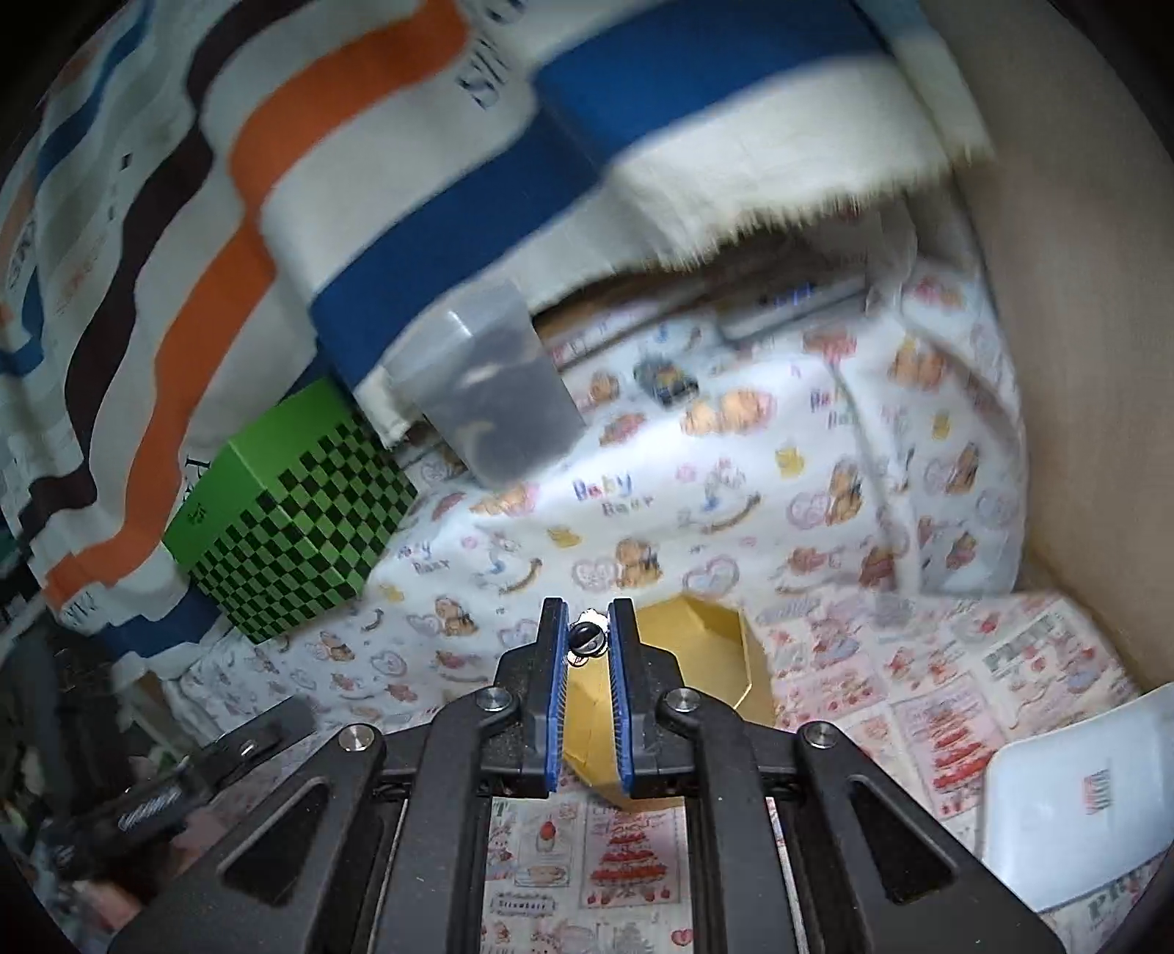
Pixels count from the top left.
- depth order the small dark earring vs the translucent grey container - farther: The translucent grey container.
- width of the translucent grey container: 3.1 inches.
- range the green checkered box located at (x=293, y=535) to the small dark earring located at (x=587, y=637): 8.7 inches.
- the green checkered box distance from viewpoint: 9.4 inches.
